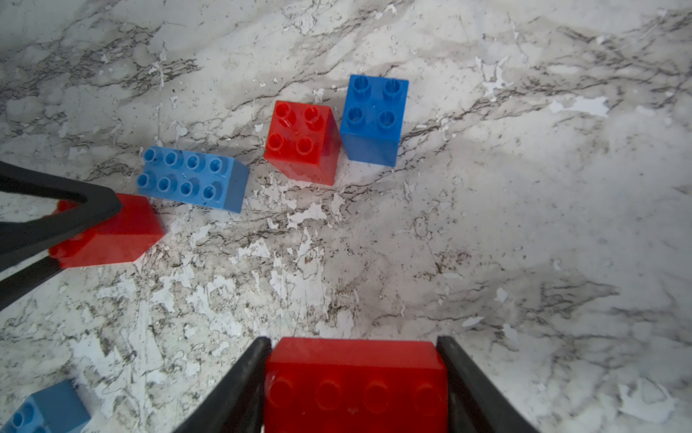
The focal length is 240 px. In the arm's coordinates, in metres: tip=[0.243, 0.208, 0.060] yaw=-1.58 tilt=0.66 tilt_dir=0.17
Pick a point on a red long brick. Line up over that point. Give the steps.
Red long brick: at (355, 379)
Going straight down, the gripper lands at: (349, 354)
Gap right in the image ≈ 0.006 m
Gap up in the image ≈ 0.004 m
Image right, in the arm's axes = (cos(yaw), sin(yaw)) = (cos(-1.58), sin(-1.58)) = (-0.009, -1.000)
Image up, in the arm's axes = (-sin(yaw), cos(yaw)) = (1.000, -0.009)
Move = gap right × image right + gap up × image up = 0.006 × (-0.009, -1.000) + 0.004 × (1.000, -0.009) = (0.004, -0.006) m
Target = tip + move = (0.243, 0.208) + (0.004, -0.006) = (0.247, 0.202) m
Distance to move = √(0.004² + (-0.006)²) = 0.007 m
Lined up to begin with (within 0.02 m)? 0.007 < 0.02, so yes
